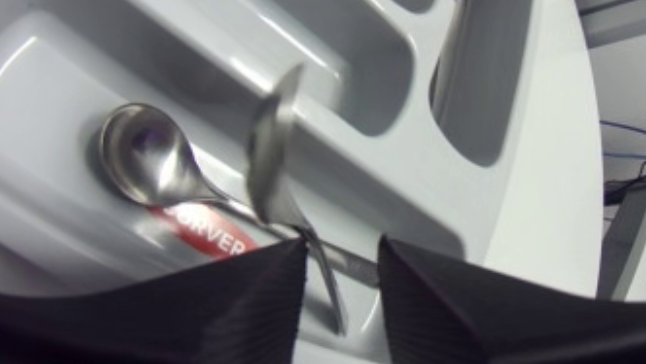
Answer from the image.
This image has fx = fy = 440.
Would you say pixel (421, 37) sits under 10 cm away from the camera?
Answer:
No
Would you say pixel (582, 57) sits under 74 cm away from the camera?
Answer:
Yes
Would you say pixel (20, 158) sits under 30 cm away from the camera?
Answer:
Yes
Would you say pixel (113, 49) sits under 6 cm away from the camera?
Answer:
No
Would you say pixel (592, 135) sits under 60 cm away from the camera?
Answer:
Yes
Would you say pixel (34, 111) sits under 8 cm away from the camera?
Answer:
No
